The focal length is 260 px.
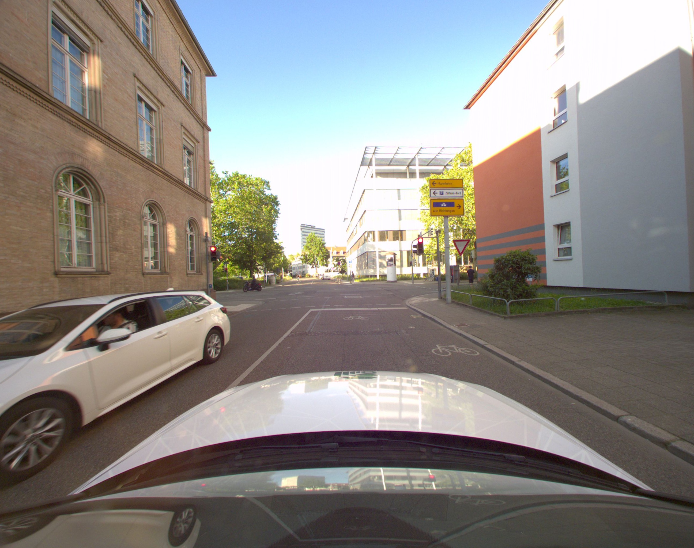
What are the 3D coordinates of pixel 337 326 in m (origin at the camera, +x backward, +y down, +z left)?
(-7.67, 1.57, 0.43)

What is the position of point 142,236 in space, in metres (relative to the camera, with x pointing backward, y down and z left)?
(-9.38, -1.29, 7.57)

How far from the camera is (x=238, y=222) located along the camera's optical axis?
98.9 ft

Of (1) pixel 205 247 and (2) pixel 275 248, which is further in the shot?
(2) pixel 275 248

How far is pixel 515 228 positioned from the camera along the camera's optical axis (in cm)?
1368

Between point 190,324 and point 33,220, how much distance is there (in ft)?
17.1

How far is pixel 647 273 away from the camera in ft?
26.7

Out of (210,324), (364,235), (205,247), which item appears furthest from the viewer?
(364,235)

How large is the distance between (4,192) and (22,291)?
2.05 metres

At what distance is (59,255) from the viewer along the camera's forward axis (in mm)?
6439

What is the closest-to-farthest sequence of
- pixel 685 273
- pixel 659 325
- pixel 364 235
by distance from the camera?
pixel 659 325
pixel 685 273
pixel 364 235

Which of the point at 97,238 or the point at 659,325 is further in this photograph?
the point at 97,238

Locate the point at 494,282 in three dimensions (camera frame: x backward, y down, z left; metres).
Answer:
(-9.22, 0.36, -5.05)

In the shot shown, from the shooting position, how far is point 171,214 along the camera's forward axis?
11.3m

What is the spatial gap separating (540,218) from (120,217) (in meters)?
16.7

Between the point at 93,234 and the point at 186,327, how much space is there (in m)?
6.41

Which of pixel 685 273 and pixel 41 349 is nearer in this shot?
pixel 41 349

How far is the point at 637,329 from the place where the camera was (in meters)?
5.49

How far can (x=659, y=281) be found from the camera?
25.6 feet

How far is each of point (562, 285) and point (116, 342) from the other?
1418 centimetres

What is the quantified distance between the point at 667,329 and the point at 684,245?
3.95 meters

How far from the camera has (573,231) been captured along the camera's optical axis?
10455 millimetres

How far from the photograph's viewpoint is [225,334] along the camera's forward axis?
5.36 meters
